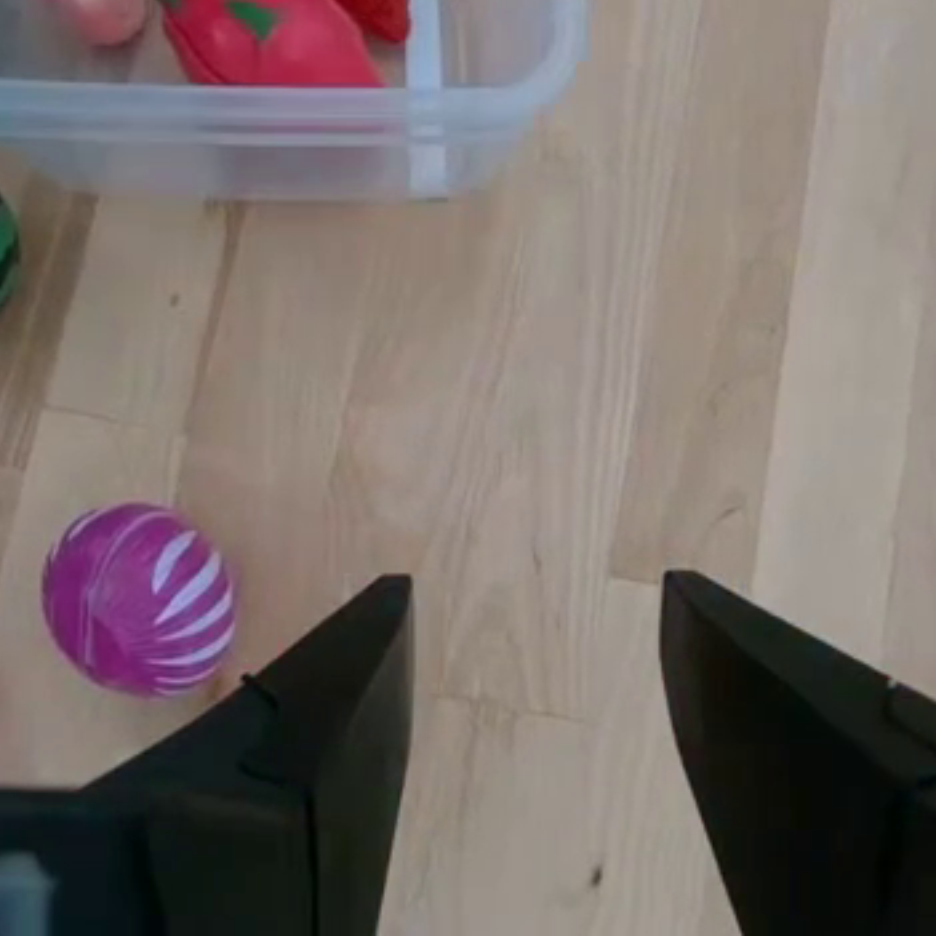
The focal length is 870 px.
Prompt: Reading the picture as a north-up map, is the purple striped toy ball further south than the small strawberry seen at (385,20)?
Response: yes

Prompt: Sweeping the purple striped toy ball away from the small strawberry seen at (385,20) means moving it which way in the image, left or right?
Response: left

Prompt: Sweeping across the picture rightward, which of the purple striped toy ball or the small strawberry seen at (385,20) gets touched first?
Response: the purple striped toy ball

